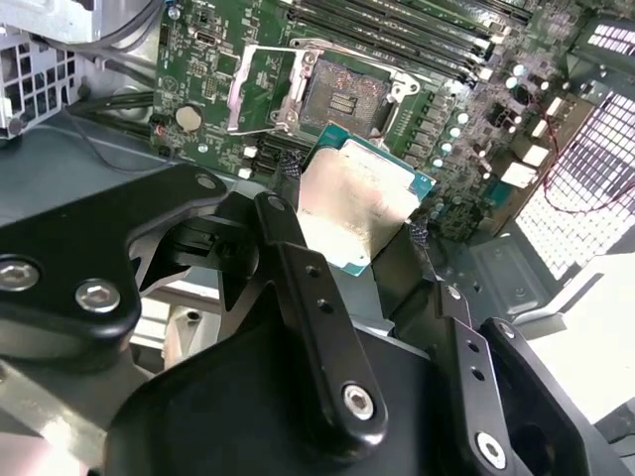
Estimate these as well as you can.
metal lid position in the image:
(362, 203)
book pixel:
Book not visible
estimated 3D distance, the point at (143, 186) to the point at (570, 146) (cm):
30.5
